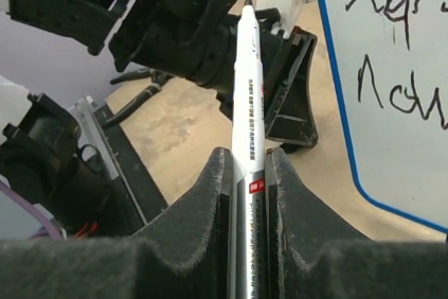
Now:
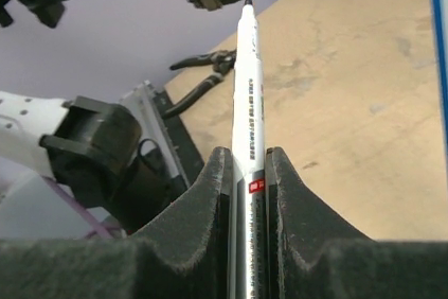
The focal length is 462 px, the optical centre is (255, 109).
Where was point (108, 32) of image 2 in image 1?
[48, 47]
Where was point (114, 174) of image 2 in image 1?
[57, 173]
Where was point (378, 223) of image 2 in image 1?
hidden
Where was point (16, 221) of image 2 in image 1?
out of view
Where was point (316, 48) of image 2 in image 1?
hidden
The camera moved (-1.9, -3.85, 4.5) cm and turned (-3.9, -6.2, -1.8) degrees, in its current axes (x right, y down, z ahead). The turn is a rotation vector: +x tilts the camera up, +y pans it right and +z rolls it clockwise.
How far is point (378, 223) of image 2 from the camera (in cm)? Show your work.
In image 1: hidden, so can't triangulate
Depth by eye ≈ 37.6 cm
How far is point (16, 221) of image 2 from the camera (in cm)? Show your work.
In image 1: out of view, so can't triangulate
Depth by eye ≈ 66.0 cm
